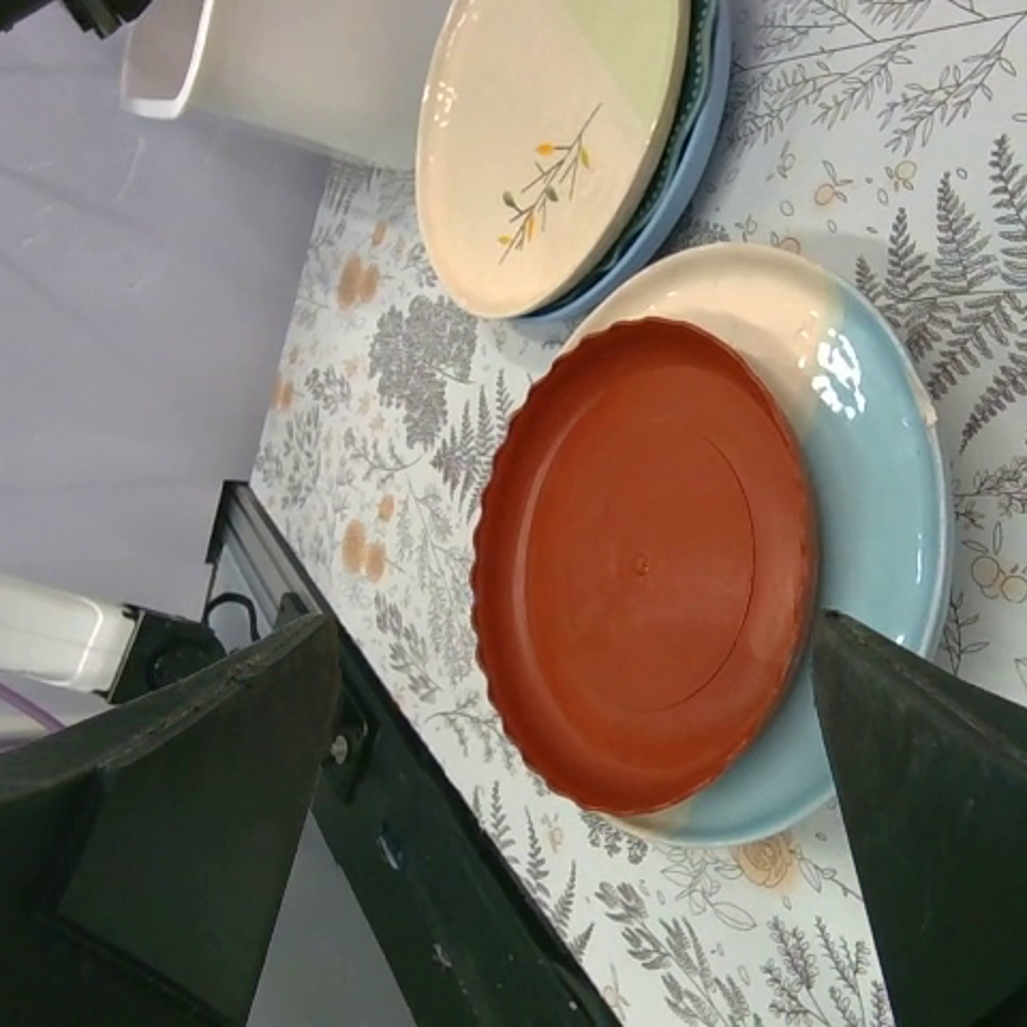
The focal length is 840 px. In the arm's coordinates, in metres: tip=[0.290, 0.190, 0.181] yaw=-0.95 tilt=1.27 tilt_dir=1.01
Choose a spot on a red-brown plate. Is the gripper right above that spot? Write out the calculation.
Red-brown plate: pixel (647, 568)
Going straight down, the gripper lands at: (1002, 660)
Error right in the image ≈ -0.104 m
Error up in the image ≈ 0.035 m
Image right, in the arm's axes = (cos(yaw), sin(yaw)) = (cos(-0.95), sin(-0.95)) = (0.582, -0.813)
Image up, in the arm's axes = (-sin(yaw), cos(yaw)) = (0.813, 0.582)
Move = error right × image right + error up × image up = -0.104 × (0.582, -0.813) + 0.035 × (0.813, 0.582) = (-0.032, 0.105) m
Target = tip + move = (0.290, 0.190) + (-0.032, 0.105) = (0.258, 0.295) m
Distance to move = √((-0.032)² + 0.105²) = 0.110 m
Lined up (within 0.02 m)? 0.110 ≥ 0.02, so no
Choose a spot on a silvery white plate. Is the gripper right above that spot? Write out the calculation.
Silvery white plate: pixel (880, 493)
Going straight down, the gripper lands at: (1002, 660)
Error right in the image ≈ -0.009 m
Error up in the image ≈ 0.046 m
Image right, in the arm's axes = (cos(yaw), sin(yaw)) = (cos(-0.95), sin(-0.95)) = (0.582, -0.813)
Image up, in the arm's axes = (-sin(yaw), cos(yaw)) = (0.813, 0.582)
Move = error right × image right + error up × image up = -0.009 × (0.582, -0.813) + 0.046 × (0.813, 0.582) = (0.032, 0.034) m
Target = tip + move = (0.290, 0.190) + (0.032, 0.034) = (0.322, 0.224) m
Distance to move = √(0.032² + 0.034²) = 0.047 m
Lined up (within 0.02 m)? 0.047 ≥ 0.02, so no
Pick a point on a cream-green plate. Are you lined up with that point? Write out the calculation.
Cream-green plate: pixel (548, 140)
Going straight down, the gripper lands at: (1002, 660)
Error right in the image ≈ -0.166 m
Error up in the image ≈ 0.248 m
Image right, in the arm's axes = (cos(yaw), sin(yaw)) = (cos(-0.95), sin(-0.95)) = (0.582, -0.813)
Image up, in the arm's axes = (-sin(yaw), cos(yaw)) = (0.813, 0.582)
Move = error right × image right + error up × image up = -0.166 × (0.582, -0.813) + 0.248 × (0.813, 0.582) = (0.105, 0.279) m
Target = tip + move = (0.290, 0.190) + (0.105, 0.279) = (0.395, 0.469) m
Distance to move = √(0.105² + 0.279²) = 0.298 m
Lined up (within 0.02 m)? 0.298 ≥ 0.02, so no
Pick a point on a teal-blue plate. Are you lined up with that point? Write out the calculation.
Teal-blue plate: pixel (694, 131)
Going straight down, the gripper lands at: (1002, 660)
Error right in the image ≈ -0.086 m
Error up in the image ≈ 0.213 m
Image right, in the arm's axes = (cos(yaw), sin(yaw)) = (cos(-0.95), sin(-0.95)) = (0.582, -0.813)
Image up, in the arm's axes = (-sin(yaw), cos(yaw)) = (0.813, 0.582)
Move = error right × image right + error up × image up = -0.086 × (0.582, -0.813) + 0.213 × (0.813, 0.582) = (0.123, 0.194) m
Target = tip + move = (0.290, 0.190) + (0.123, 0.194) = (0.413, 0.384) m
Distance to move = √(0.123² + 0.194²) = 0.230 m
Lined up (within 0.02 m)? 0.230 ≥ 0.02, so no
